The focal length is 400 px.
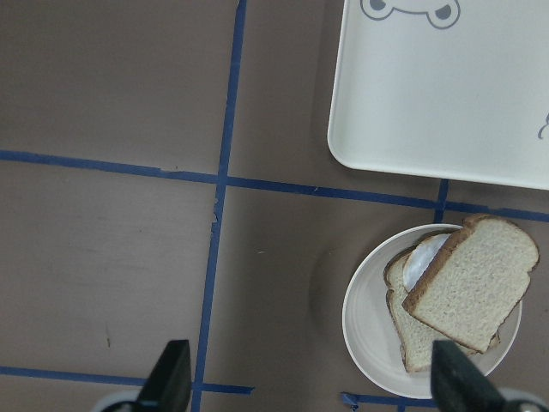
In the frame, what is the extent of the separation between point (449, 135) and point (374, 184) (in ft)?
0.301

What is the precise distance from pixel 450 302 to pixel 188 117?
12.46 inches

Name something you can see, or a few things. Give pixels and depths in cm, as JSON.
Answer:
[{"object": "plate", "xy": [365, 335], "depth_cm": 43.8}]

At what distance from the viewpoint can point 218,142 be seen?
396 mm

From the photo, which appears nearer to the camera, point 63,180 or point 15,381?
point 63,180

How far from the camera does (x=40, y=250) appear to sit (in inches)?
15.77

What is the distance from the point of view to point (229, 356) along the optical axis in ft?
1.421

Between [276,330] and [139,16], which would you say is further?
[276,330]

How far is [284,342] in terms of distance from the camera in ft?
1.427

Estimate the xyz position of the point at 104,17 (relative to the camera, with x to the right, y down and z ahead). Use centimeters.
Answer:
(-16.3, -17.6, 37.1)

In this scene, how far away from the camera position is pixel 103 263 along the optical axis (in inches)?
16.03

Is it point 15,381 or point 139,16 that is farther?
point 15,381

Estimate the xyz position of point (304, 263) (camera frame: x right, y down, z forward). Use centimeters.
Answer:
(2.8, 6.1, 42.2)

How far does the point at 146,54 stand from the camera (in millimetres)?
378

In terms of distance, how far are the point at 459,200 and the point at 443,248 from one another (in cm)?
7.0

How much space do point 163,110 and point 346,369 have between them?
13.44 inches

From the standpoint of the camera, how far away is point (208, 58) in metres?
0.383

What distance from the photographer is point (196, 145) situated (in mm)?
395
